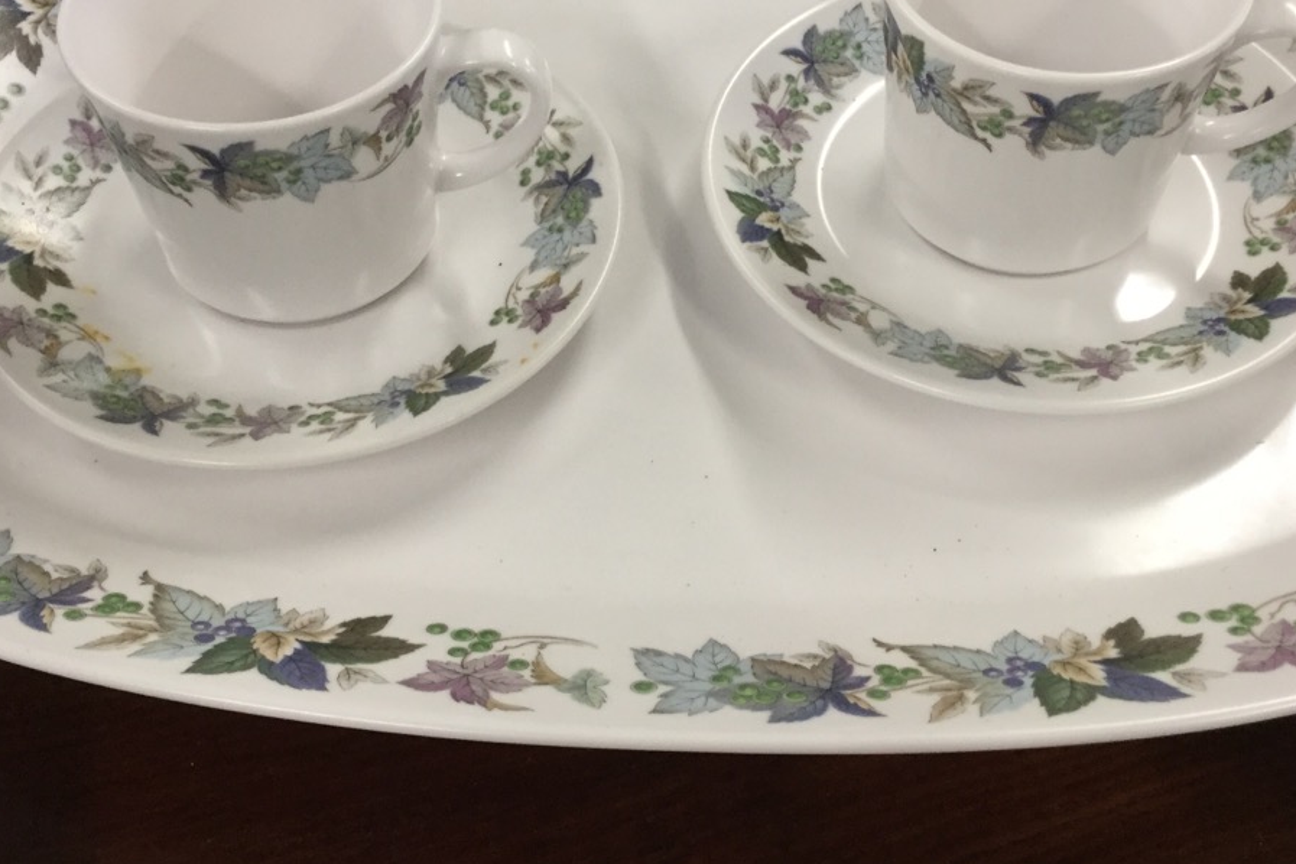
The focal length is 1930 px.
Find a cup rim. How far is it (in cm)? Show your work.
Location: (275, 122)
Edge pixels: (57, 36), (441, 3)
Span in the image = √((441 - 57)² + (36 - 3)²) = 385 px
Real span ≈ 8.2 cm
Distance = focal length · real span / span in the image = 1930 · 8.2 / 385 = 41.1 cm
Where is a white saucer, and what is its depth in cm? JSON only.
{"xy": [263, 373], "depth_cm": 43.9}
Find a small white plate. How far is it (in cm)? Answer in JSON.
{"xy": [1016, 327], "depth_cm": 44.6}
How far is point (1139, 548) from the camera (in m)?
0.413
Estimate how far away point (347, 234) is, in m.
0.429
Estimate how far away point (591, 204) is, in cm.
45.6
